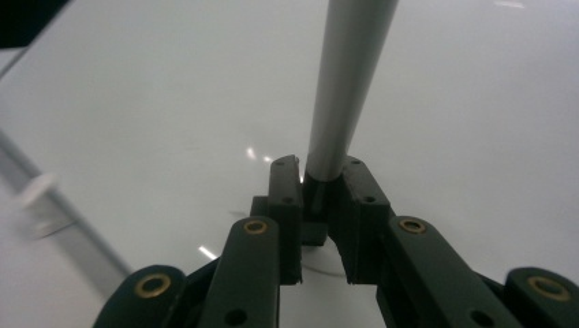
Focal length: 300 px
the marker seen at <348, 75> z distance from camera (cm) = 6.0
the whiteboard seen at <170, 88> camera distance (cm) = 16.9
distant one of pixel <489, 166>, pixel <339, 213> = pixel <489, 166>
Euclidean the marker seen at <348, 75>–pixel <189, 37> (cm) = 15.3
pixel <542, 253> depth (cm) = 9.8
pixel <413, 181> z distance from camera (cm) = 11.7
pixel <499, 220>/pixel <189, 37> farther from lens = pixel <189, 37>
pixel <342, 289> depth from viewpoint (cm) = 11.0
